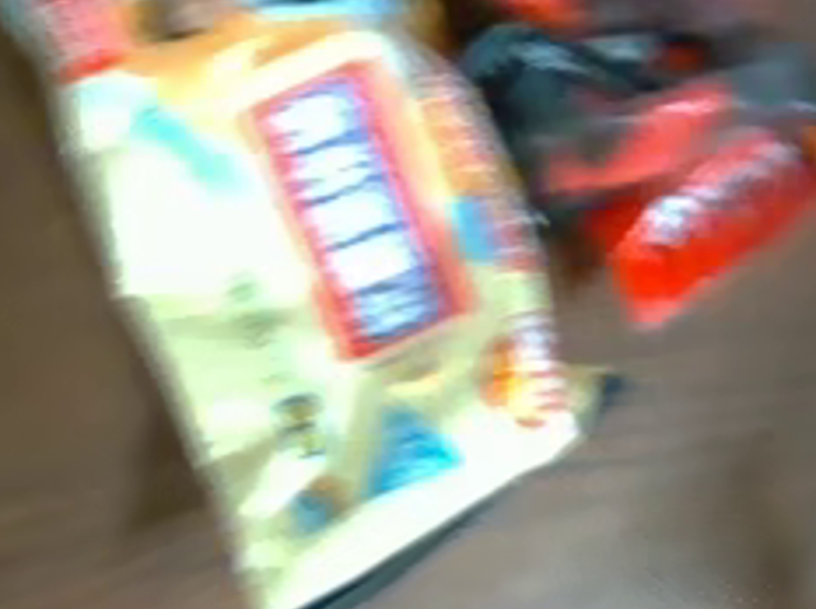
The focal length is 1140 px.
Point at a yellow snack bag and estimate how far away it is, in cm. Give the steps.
Position in the image: (281, 155)
Endpoints: (127, 312), (498, 147)
Size in pixels = √((498 - 127)² + (312 - 147)²) = 406 px
True size ≈ 12.5 cm
Distance from the camera = focal length · true size / size in pixels = 1140 · 12.5 / 406 = 35.1 cm
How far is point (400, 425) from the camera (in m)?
0.340
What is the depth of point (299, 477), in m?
0.343
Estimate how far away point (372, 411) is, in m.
0.344
